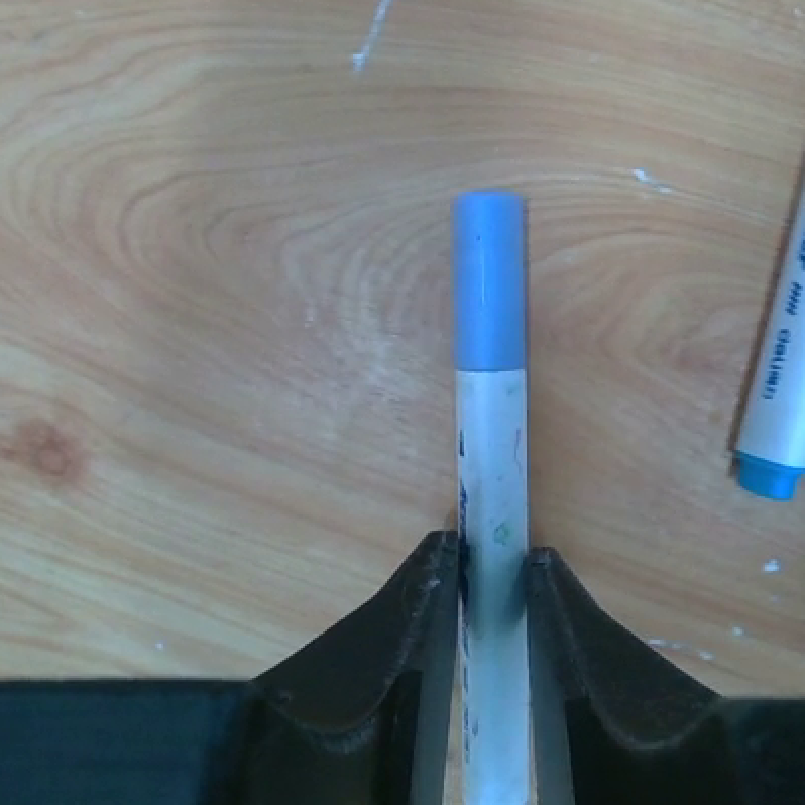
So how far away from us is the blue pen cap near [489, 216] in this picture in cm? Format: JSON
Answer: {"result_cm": 13.2}
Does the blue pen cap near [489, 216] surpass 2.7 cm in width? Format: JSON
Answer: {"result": false}
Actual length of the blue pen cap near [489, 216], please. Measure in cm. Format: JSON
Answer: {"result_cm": 3.0}
